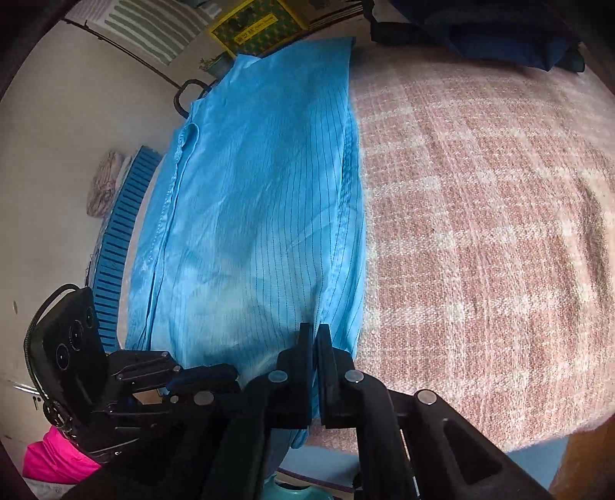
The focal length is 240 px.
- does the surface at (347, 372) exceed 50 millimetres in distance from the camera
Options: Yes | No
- Yes
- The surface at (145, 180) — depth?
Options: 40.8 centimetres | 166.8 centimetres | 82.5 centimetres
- 166.8 centimetres
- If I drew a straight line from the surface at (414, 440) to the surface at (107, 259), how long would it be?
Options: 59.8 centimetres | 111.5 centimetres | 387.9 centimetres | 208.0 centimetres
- 208.0 centimetres
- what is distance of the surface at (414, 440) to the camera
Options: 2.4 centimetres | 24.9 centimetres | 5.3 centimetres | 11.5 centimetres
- 5.3 centimetres
